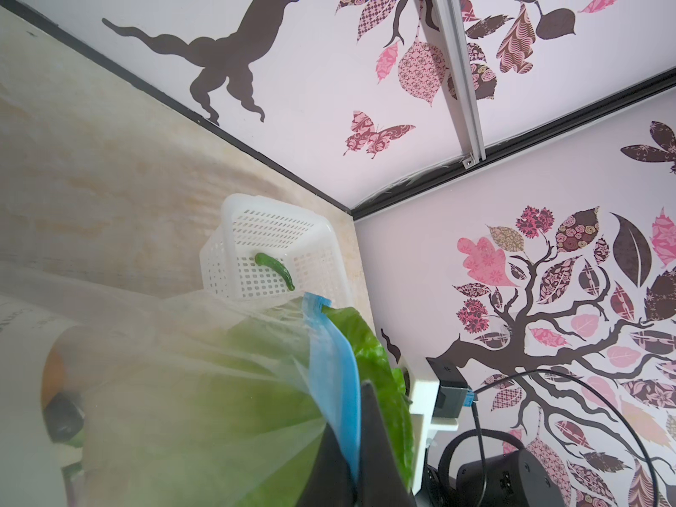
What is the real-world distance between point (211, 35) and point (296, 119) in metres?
0.205

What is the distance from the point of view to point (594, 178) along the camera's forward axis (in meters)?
0.667

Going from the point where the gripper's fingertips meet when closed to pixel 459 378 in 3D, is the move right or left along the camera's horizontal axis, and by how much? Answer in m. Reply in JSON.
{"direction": "right", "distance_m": 0.086}

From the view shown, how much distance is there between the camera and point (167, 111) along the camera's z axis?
1.426ft

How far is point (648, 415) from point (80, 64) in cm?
111.3

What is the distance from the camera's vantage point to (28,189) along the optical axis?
28.0 cm

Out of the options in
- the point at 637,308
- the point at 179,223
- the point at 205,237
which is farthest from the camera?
the point at 637,308

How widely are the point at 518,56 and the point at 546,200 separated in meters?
0.361

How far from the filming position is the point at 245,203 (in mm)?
372

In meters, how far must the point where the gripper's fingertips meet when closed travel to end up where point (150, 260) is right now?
0.351

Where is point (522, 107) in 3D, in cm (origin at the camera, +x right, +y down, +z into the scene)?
(45.0, -33.4, 65.2)

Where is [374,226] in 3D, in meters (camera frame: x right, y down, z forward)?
(0.131, -0.089, 0.966)

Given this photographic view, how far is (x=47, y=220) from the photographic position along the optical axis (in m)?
0.286

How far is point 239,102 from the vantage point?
1.692 feet

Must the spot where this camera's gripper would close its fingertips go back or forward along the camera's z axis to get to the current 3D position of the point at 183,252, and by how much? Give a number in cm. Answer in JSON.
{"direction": "forward", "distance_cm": 29.9}

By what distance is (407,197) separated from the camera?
91.0 cm

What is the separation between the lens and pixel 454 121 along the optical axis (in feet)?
2.210

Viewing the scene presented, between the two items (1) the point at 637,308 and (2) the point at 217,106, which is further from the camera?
(1) the point at 637,308

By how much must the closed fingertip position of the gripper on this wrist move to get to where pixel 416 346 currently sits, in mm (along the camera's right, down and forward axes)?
(232, 207, 738)

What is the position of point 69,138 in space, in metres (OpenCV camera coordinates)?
(-0.292, -0.118, 0.318)

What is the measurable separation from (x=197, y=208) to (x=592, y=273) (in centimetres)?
85.1

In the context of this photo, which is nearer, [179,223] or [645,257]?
[179,223]

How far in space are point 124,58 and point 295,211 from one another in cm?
30.7

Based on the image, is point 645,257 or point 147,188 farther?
point 645,257

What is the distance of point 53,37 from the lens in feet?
1.080

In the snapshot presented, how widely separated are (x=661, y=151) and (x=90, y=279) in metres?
1.077

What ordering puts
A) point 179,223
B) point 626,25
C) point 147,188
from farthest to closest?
point 626,25 → point 179,223 → point 147,188
